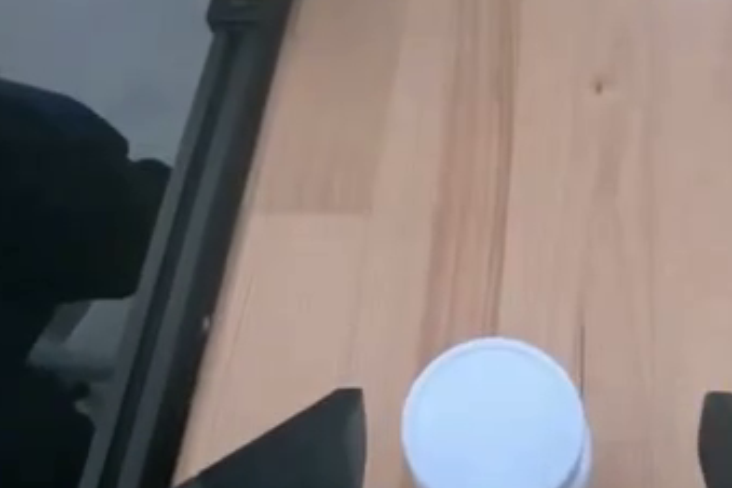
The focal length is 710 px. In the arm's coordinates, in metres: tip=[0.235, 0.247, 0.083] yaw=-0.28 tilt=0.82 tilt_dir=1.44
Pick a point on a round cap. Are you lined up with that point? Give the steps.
Round cap: at (495, 426)
Spot straight below the gripper: (544, 472)
Error right in the picture ≈ -0.009 m
Error up in the picture ≈ 0.009 m
Picture right, in the arm's axes = (cos(yaw), sin(yaw)) = (cos(-0.28), sin(-0.28)) = (0.961, -0.276)
Picture up, in the arm's axes = (-sin(yaw), cos(yaw)) = (0.276, 0.961)
Move = error right * picture right + error up * picture up = -0.009 * (0.961, -0.276) + 0.009 * (0.276, 0.961) = (-0.006, 0.011) m
Target = tip + move = (0.235, 0.247) + (-0.006, 0.011) = (0.229, 0.258) m
Length of the move = sqrt((-0.006)^2 + 0.011^2) = 0.013 m
Lined up (within 0.02 m)? 0.013 < 0.02, so yes
